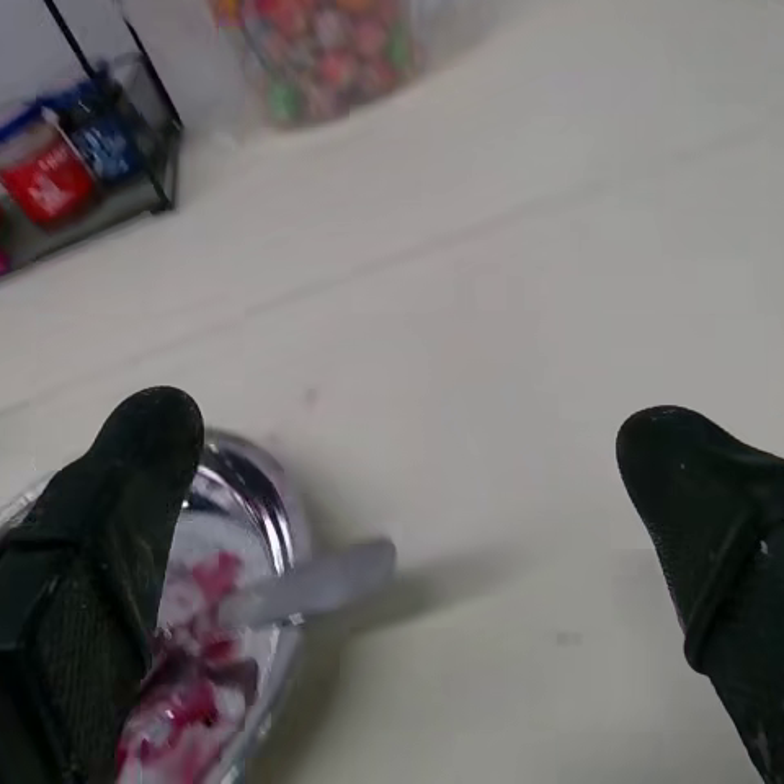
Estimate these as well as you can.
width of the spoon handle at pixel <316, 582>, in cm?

approximately 1.3 cm

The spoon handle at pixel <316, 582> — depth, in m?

approximately 0.158 m

